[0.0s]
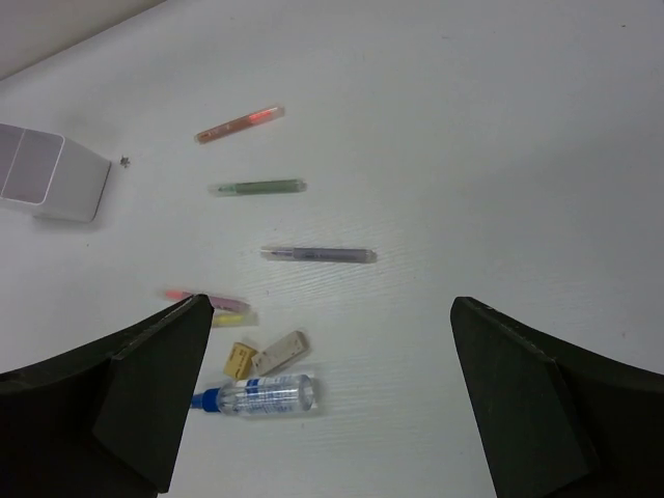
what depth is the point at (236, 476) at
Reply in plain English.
I'd estimate 38.0 cm.
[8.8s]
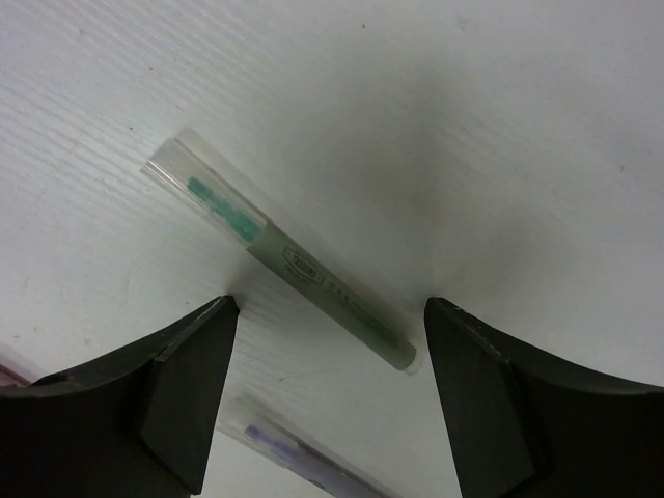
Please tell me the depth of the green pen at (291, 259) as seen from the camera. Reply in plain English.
13.5 cm from the camera.
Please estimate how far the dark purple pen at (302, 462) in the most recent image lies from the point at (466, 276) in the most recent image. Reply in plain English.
Somewhere around 11.9 cm.
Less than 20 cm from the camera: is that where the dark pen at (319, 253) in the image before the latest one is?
No.
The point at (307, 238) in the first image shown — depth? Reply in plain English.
Roughly 41.5 cm.
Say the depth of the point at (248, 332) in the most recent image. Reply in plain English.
The point at (248, 332) in the most recent image sits about 15.7 cm away.
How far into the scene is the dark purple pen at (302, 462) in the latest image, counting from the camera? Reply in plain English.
The depth is 19.1 cm.
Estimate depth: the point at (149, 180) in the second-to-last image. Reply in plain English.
Approximately 52.3 cm.
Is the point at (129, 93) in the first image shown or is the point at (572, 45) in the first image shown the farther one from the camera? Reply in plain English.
The point at (129, 93) in the first image shown is the more distant one.
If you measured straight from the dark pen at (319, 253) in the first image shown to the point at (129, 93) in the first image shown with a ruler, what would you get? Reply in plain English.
roughly 40.4 cm
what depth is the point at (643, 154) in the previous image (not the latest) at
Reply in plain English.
About 32.1 cm from the camera.
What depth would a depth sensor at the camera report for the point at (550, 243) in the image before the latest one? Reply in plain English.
33.0 cm from the camera.
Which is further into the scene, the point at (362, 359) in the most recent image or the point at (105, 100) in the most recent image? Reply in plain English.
The point at (362, 359) in the most recent image is more distant.
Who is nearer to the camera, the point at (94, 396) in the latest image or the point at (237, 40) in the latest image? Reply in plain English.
Pretty sure it's the point at (94, 396) in the latest image.
